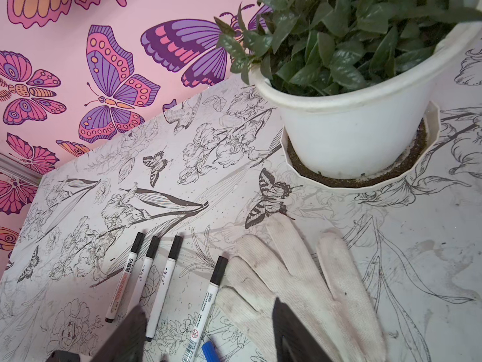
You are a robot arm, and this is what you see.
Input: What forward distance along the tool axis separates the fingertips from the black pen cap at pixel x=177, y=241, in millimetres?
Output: Approximately 215 millimetres
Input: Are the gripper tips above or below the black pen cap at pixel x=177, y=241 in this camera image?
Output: Below
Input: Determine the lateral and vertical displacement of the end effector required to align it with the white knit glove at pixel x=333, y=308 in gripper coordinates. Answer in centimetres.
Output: Right by 12.2 centimetres, then down by 10.6 centimetres
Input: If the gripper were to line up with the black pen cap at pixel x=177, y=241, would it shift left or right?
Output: Left
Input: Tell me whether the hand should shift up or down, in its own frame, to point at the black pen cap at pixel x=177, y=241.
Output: Down
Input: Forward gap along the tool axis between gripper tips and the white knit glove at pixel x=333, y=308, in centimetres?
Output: Approximately 8.6 centimetres
